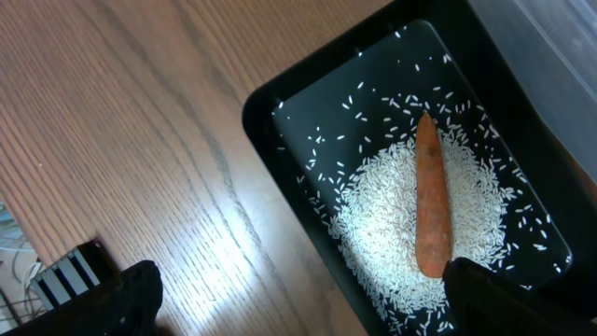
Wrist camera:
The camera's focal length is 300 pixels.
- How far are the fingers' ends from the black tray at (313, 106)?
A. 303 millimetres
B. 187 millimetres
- B.
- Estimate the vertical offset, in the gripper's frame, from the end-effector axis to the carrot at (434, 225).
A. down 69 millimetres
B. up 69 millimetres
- A.
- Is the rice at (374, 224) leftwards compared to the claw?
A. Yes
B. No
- B.
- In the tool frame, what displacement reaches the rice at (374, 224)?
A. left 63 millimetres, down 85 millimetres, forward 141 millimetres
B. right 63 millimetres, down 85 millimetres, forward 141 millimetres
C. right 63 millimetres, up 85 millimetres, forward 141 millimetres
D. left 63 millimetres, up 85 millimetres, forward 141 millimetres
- B.
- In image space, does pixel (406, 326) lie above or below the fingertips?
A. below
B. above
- A.
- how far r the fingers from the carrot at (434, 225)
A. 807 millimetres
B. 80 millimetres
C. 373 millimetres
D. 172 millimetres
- D.
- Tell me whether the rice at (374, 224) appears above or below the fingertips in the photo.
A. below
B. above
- B.
